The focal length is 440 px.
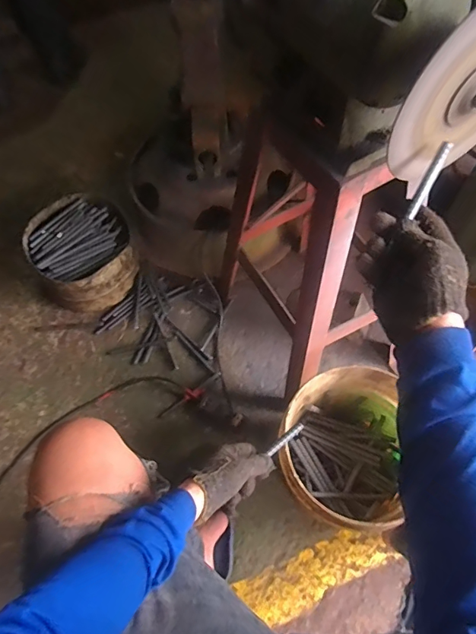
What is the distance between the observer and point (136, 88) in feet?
5.509

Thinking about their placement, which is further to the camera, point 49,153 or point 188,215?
point 49,153

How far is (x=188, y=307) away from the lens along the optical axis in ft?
4.193

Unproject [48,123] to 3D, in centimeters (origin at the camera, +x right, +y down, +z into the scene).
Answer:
(-71.0, -72.4, 165.8)

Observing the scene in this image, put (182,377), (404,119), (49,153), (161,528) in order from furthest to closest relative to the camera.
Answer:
(49,153), (182,377), (161,528), (404,119)

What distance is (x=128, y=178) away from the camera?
4.365 ft

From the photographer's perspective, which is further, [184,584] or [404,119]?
[184,584]

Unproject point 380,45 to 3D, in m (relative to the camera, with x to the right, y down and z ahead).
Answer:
(0.155, -0.296, 0.483)

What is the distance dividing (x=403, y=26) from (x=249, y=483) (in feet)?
1.970

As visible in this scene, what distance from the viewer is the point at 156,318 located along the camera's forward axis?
1255 mm

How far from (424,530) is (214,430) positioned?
0.798 m

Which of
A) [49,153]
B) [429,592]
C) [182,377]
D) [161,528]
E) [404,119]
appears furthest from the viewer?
[49,153]

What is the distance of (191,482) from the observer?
576mm

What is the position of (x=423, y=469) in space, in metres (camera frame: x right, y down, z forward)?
(0.155, 0.127, 0.370)

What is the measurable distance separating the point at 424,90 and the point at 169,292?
959 mm

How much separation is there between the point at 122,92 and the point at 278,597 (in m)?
1.709

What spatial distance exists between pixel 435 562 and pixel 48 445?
0.478 metres

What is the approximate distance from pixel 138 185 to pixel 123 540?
107.2cm

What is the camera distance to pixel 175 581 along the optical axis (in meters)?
0.529

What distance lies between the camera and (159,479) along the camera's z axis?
702 mm

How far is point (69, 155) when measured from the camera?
1663 millimetres

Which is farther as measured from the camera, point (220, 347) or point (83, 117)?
point (83, 117)

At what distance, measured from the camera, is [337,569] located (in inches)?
38.74
